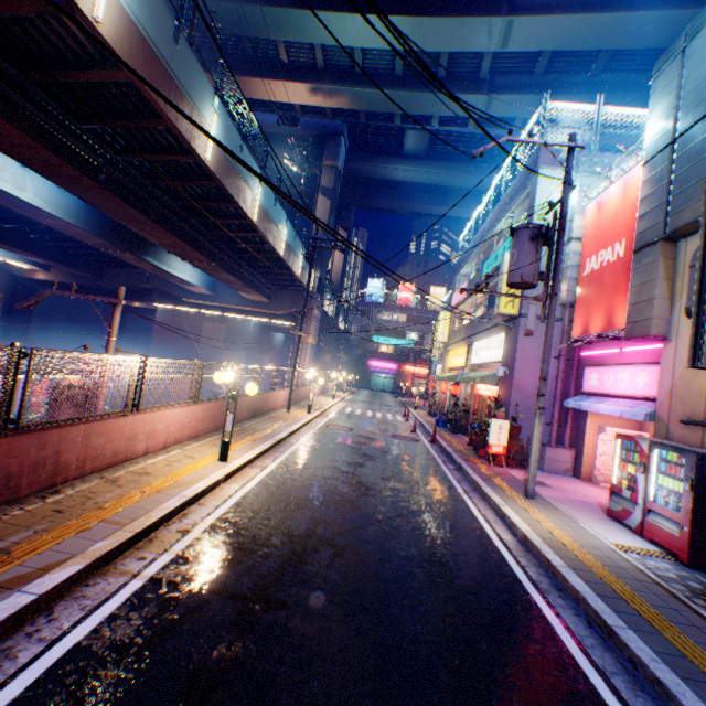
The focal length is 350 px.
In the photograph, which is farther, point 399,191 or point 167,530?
point 399,191

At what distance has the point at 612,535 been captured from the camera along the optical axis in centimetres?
744

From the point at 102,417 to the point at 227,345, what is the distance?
3841 cm

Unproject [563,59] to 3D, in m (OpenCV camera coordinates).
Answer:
(13.64, -19.08, 22.91)

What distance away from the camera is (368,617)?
4.14 metres

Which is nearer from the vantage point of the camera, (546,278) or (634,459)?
(634,459)

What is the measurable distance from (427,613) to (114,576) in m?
3.79

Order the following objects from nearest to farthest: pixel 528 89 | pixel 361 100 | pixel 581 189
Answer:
1. pixel 581 189
2. pixel 528 89
3. pixel 361 100

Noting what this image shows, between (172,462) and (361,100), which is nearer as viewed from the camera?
(172,462)

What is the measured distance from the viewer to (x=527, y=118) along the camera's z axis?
26.2 metres

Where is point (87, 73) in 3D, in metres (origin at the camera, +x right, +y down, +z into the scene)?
(-6.89, -7.27, 9.17)

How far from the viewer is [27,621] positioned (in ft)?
11.0

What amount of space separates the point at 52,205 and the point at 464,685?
2243 cm

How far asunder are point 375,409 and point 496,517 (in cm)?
2075

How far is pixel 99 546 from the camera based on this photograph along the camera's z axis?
438 centimetres

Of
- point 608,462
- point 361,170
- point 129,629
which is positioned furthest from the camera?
point 361,170

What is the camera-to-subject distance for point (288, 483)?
326 inches

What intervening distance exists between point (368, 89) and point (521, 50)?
10.1 metres

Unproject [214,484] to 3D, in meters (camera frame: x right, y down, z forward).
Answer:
(-2.81, 2.68, 7.17)

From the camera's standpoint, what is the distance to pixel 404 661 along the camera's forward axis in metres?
3.58

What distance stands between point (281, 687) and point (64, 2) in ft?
40.5

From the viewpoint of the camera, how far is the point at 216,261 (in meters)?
21.6

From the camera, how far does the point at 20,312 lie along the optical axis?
3628 cm
